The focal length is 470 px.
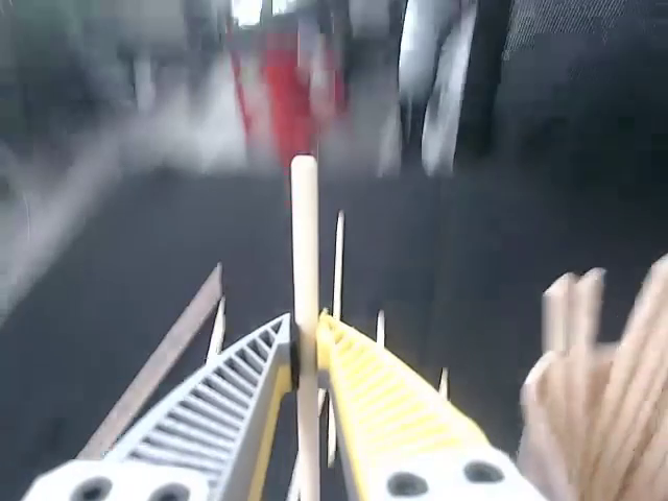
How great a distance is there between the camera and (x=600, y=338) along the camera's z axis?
1.084 feet

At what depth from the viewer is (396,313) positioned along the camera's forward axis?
0.372m

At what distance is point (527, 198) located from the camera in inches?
16.51

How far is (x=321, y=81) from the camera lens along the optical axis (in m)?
1.752

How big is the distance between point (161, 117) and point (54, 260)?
5.303ft

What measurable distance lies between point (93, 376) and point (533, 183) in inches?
16.23

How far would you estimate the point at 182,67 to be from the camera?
2172mm

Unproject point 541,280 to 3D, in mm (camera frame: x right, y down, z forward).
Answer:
(169, 27, 368)

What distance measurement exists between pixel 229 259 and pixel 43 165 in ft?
5.858

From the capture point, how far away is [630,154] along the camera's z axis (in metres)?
0.512

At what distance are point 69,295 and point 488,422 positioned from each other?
0.376 m

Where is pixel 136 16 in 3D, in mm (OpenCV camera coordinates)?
(-785, -963, 1998)

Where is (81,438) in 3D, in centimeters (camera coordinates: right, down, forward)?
(-17.8, 14.3, 35.2)

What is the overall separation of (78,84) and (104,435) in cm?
193.4

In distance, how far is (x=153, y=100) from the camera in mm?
2041

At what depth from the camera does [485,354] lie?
0.339 meters

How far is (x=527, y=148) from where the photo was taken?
553mm

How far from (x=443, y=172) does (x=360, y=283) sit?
14.7 centimetres

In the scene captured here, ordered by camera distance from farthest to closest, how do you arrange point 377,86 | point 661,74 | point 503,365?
point 377,86, point 661,74, point 503,365

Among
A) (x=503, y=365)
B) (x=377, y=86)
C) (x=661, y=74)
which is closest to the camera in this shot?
(x=503, y=365)

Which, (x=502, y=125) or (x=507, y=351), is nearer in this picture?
(x=507, y=351)

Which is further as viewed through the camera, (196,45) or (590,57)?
(196,45)

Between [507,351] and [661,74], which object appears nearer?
[507,351]
